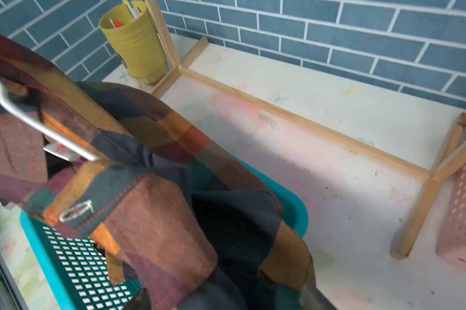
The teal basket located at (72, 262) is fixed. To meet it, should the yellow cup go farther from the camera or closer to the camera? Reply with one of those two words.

closer

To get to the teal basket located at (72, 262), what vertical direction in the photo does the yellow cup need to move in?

down

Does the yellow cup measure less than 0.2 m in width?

yep

